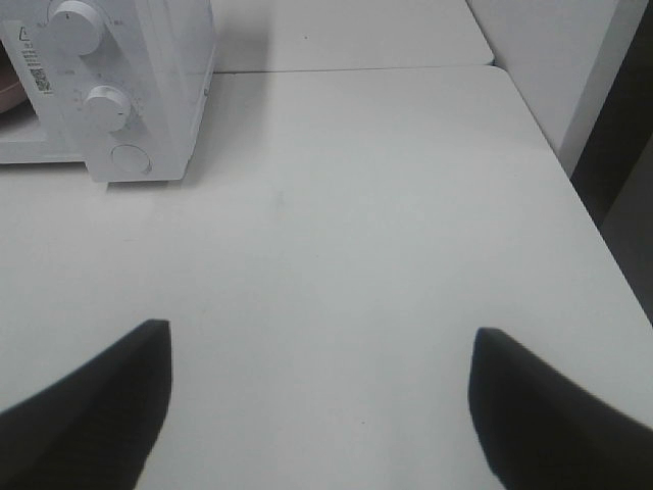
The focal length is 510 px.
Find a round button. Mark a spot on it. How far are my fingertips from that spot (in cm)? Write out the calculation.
Where the fingertips would meet: at (327, 358), depth ≈ 12.0 cm
Round button: at (107, 106), depth ≈ 44.3 cm
Forward = object depth - fingertip depth = 44.3 - 12.0 = 32.3 cm
Right of the fingertips ≈ -18.9 cm
Down from the fingertips ≈ -13.4 cm
Total distance = √(forward² + right² + down²) = √(32.3² + (-18.9)² + (-13.4)²) = 39.7 cm
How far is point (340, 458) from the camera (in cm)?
34.0
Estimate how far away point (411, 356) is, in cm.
39.2
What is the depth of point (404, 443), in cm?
34.6
